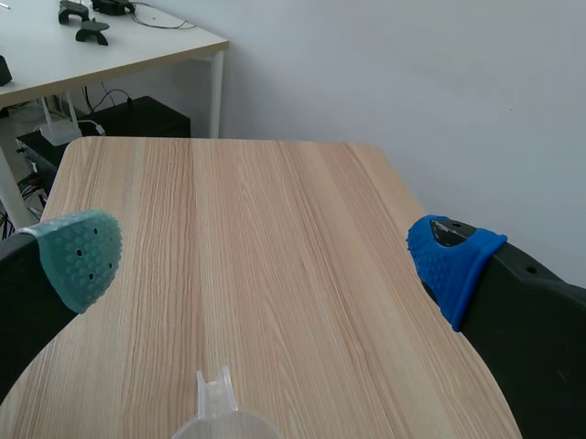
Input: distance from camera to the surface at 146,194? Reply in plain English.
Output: In this image, the depth of the surface at 146,194 is roughly 55.4 centimeters.
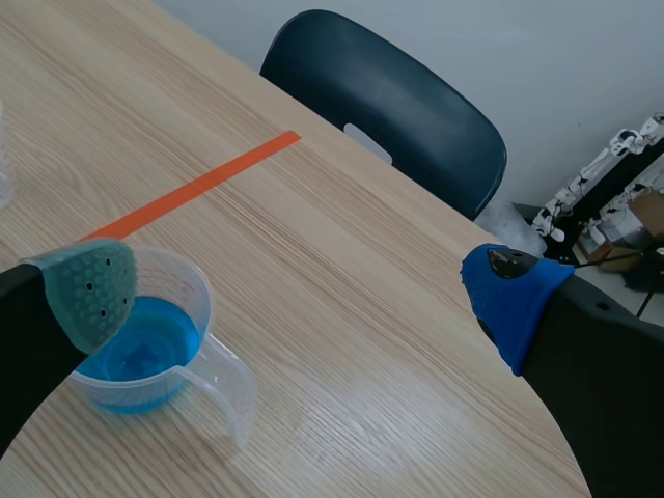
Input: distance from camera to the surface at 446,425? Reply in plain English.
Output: In this image, the depth of the surface at 446,425 is roughly 34.2 centimeters.
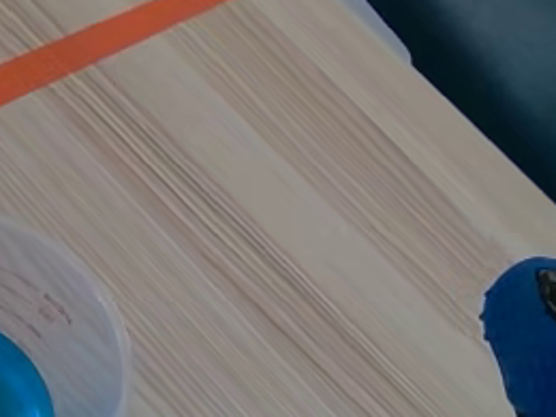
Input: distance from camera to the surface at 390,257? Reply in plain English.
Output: In this image, the depth of the surface at 390,257 is roughly 43.7 centimeters.
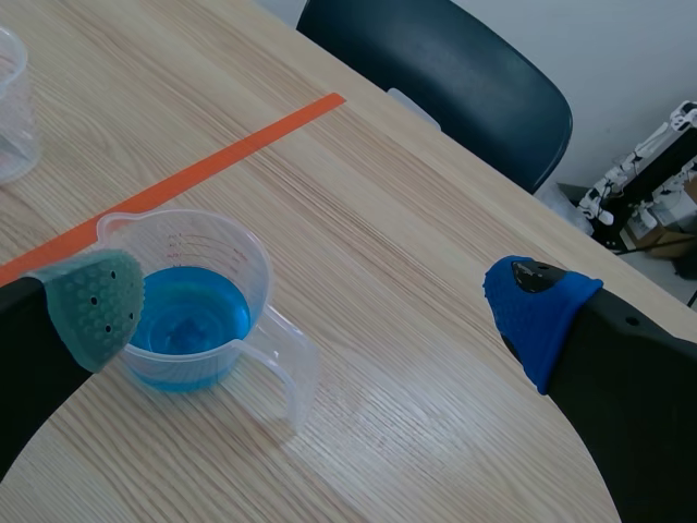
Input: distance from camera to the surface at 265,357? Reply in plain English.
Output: In this image, the depth of the surface at 265,357 is roughly 21.1 centimeters.
